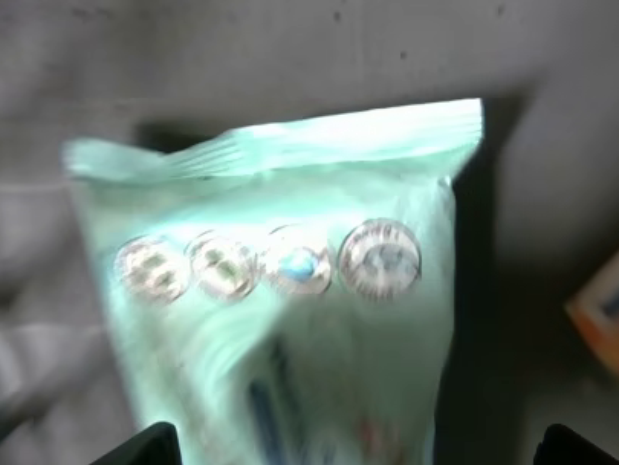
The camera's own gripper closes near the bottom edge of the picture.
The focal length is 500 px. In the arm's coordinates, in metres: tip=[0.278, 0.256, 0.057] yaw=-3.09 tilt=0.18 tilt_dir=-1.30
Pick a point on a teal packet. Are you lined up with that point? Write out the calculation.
Teal packet: pixel (268, 236)
Spot straight below the gripper: (352, 421)
Error right in the picture ≈ -0.017 m
Error up in the picture ≈ 0.039 m
Picture right, in the arm's axes = (cos(yaw), sin(yaw)) = (cos(-3.09), sin(-3.09)) = (-0.999, -0.052)
Picture up, in the arm's axes = (-sin(yaw), cos(yaw)) = (0.052, -0.999)
Move = error right × picture right + error up × picture up = -0.017 × (-0.999, -0.052) + 0.039 × (0.052, -0.999) = (0.019, -0.038) m
New position = tip + move = (0.278, 0.256) + (0.019, -0.038) = (0.297, 0.218) m
Length of the move = √(0.019² + (-0.038)²) = 0.042 m
Lined up (within 0.02 m)? 0.042 ≥ 0.02, so no
